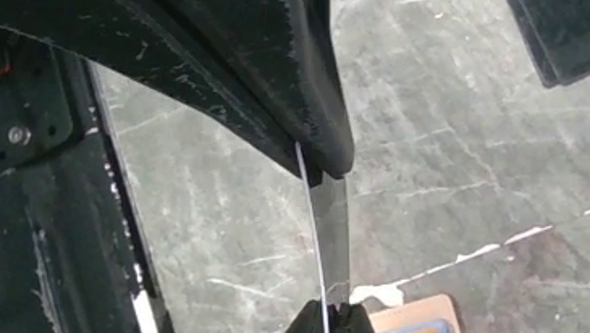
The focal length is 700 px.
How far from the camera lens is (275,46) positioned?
108mm

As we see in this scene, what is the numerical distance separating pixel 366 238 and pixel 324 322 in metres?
0.247

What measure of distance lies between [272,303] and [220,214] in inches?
2.37

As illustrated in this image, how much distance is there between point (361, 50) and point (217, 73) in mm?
285

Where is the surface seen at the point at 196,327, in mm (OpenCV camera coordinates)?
(-56, 92, 403)

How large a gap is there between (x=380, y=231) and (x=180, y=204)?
0.123 meters

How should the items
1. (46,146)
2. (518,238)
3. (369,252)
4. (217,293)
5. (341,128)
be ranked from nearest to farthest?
1. (341,128)
2. (518,238)
3. (369,252)
4. (217,293)
5. (46,146)

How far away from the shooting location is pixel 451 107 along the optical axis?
0.366m

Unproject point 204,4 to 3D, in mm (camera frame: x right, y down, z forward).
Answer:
(-12, -21, 96)

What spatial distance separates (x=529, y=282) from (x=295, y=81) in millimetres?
259

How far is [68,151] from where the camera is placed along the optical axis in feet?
1.482

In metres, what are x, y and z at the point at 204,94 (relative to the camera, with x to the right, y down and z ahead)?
(-0.014, -0.011, 0.117)

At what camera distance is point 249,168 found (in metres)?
0.405

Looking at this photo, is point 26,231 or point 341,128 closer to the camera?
point 341,128

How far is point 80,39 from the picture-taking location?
100 mm

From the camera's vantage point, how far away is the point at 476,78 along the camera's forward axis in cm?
36.3

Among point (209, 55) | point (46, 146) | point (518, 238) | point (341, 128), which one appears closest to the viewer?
point (209, 55)

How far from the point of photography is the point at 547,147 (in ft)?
1.128

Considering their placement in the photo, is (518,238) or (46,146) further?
(46,146)

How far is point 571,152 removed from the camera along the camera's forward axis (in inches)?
13.35

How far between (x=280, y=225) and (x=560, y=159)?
15.4 cm

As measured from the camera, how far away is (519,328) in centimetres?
33.5

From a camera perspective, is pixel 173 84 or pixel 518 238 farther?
pixel 518 238
